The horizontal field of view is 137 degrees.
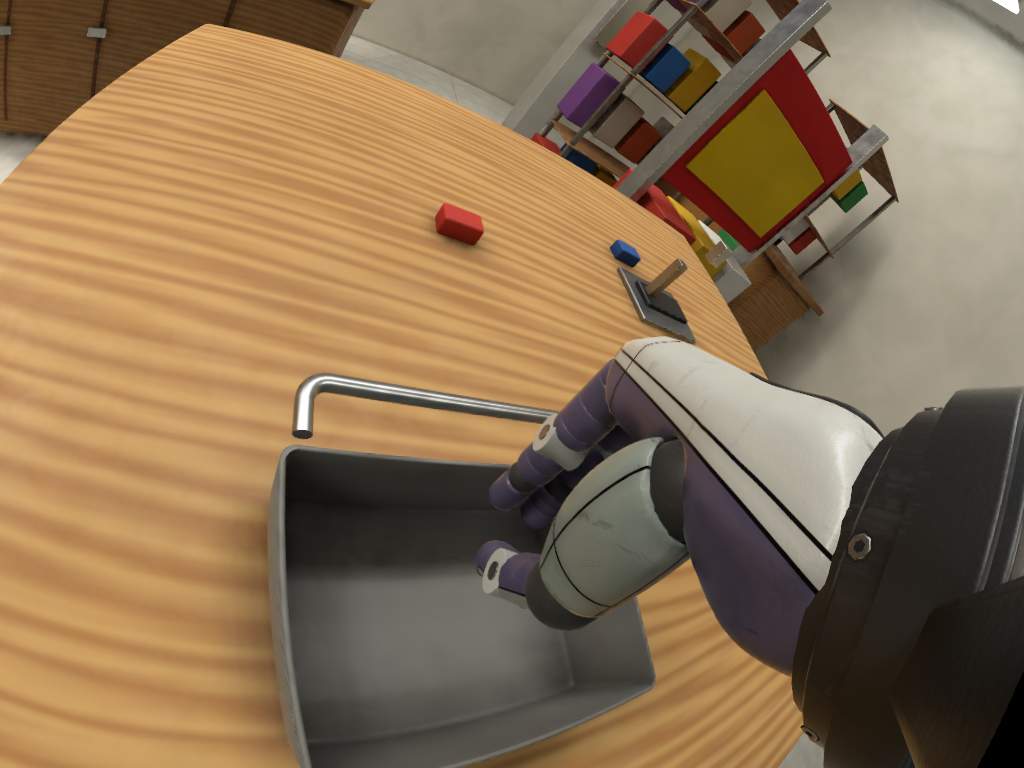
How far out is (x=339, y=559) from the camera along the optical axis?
0.734ft

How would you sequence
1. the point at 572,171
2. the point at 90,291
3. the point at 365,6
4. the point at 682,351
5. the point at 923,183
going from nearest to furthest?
the point at 682,351 → the point at 90,291 → the point at 572,171 → the point at 365,6 → the point at 923,183

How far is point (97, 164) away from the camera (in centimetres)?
23.1

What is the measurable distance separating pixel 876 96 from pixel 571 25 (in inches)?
125.31

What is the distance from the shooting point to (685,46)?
3.637m

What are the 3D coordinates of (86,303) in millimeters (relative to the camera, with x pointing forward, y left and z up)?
(191, 299, 56)

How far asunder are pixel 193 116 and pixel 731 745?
2.995 feet

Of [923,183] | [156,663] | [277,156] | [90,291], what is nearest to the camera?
[156,663]

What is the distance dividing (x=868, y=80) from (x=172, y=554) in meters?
4.381

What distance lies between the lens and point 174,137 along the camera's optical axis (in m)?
0.303

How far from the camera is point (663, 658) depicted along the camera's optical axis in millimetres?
315

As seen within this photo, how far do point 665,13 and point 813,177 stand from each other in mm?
3858

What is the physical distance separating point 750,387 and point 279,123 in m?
0.577

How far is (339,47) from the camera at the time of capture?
1.377 meters

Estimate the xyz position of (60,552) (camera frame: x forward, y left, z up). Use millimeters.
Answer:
(123, 241, -90)

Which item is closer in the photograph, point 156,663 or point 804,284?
point 156,663

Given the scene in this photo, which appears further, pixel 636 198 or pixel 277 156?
pixel 636 198

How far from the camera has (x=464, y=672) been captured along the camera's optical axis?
0.734ft

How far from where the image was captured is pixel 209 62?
399 mm

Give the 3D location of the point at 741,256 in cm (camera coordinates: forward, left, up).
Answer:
(190.6, -117.0, 65.0)

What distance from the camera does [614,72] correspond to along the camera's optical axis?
4.070 metres

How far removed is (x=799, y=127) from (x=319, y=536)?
1.974 meters
